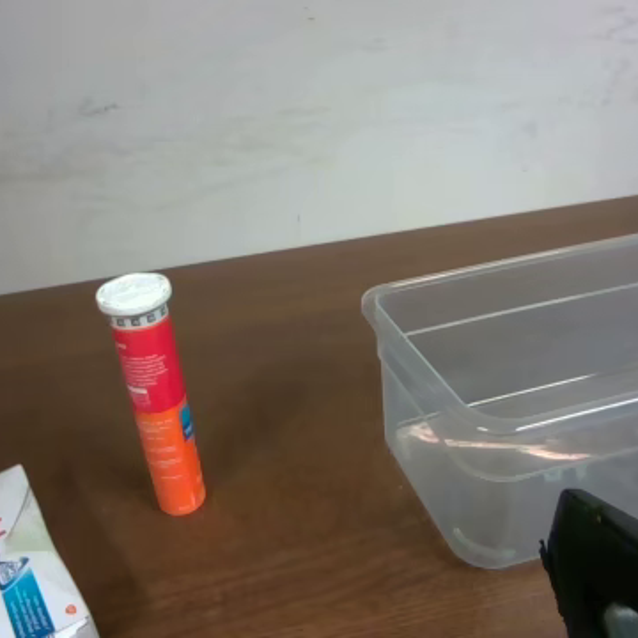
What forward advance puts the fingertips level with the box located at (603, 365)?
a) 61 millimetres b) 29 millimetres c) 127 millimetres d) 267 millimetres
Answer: d)
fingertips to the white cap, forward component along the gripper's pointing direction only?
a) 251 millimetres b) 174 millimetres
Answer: b)
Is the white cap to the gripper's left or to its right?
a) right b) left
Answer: b)
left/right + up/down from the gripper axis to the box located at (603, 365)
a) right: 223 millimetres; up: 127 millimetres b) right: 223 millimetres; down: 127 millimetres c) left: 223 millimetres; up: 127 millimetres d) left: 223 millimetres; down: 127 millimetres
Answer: b)
